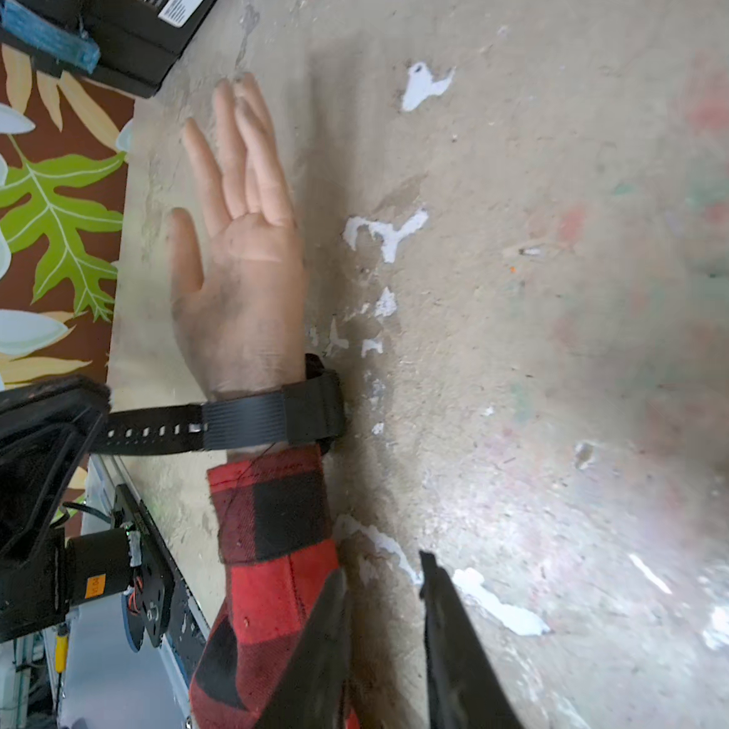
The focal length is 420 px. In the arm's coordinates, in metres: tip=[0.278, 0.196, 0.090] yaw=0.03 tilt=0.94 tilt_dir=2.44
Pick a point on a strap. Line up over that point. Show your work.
Strap: at (295, 414)
Where the gripper would land: (547, 522)
Error right in the picture ~ -0.104 m
Error up in the picture ~ 0.034 m
Picture right, in the arm's axes = (cos(yaw), sin(yaw)) = (cos(0.03), sin(0.03)) = (1.000, 0.030)
Picture up, in the arm's axes = (-sin(yaw), cos(yaw)) = (-0.030, 1.000)
Move = error right * picture right + error up * picture up = -0.104 * (1.000, 0.030) + 0.034 * (-0.030, 1.000) = (-0.105, 0.031) m
Goal = tip + move = (0.278, 0.196) + (-0.105, 0.031) = (0.173, 0.227) m
Length of the move = sqrt((-0.105)**2 + 0.031**2) = 0.109 m
Already lined up (within 0.02 m)? 0.109 >= 0.02, so no
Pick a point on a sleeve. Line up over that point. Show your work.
Sleeve: at (266, 492)
Where the gripper would land: (547, 522)
Error right in the picture ~ -0.107 m
Error up in the picture ~ 0.001 m
Picture right, in the arm's axes = (cos(yaw), sin(yaw)) = (cos(0.03), sin(0.03)) = (1.000, 0.030)
Picture up, in the arm's axes = (-sin(yaw), cos(yaw)) = (-0.030, 1.000)
Move = error right * picture right + error up * picture up = -0.107 * (1.000, 0.030) + 0.001 * (-0.030, 1.000) = (-0.107, -0.002) m
Goal = tip + move = (0.278, 0.196) + (-0.107, -0.002) = (0.171, 0.194) m
Length of the move = sqrt((-0.107)**2 + (-0.002)**2) = 0.107 m
Already lined up (within 0.02 m)? 0.107 >= 0.02, so no
